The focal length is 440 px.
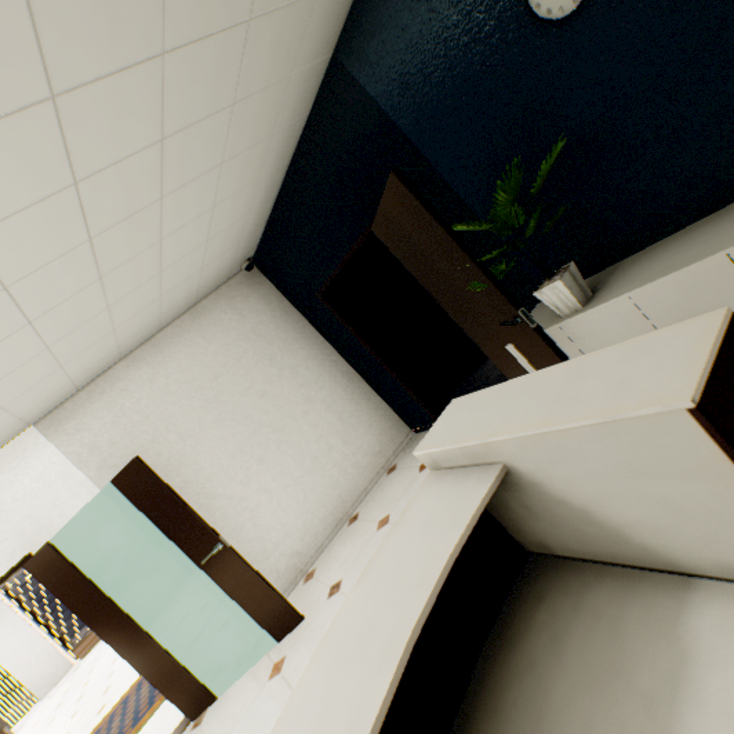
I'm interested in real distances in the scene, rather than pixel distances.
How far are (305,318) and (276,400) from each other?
113cm

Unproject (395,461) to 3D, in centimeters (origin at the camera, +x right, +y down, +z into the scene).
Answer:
(33, 117, 546)

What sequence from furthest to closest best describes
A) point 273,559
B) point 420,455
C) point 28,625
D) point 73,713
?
1. point 28,625
2. point 73,713
3. point 273,559
4. point 420,455

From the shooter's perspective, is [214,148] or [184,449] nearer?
[214,148]

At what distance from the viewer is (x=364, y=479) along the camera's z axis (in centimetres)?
531

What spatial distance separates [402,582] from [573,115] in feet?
8.02

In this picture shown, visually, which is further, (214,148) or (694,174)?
(214,148)

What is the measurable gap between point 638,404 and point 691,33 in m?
2.02

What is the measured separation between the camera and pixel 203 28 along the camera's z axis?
189cm

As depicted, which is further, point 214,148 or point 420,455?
point 214,148

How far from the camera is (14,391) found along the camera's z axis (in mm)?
3197

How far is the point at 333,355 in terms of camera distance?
18.3 ft

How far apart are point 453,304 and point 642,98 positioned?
63.7 inches

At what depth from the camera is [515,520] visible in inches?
52.6

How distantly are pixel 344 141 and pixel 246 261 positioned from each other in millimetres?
2261

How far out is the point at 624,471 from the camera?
91 centimetres

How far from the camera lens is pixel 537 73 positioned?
7.65 ft

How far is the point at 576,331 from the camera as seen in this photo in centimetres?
261

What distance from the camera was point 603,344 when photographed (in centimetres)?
256

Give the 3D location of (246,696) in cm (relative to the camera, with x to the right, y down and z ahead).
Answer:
(-101, 273, 359)

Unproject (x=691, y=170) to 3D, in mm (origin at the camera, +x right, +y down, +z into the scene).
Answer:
(1564, -949, 2219)

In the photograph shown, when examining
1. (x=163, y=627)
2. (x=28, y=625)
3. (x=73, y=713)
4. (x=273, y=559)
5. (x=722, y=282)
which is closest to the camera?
(x=722, y=282)

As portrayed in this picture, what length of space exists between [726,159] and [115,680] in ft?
32.3
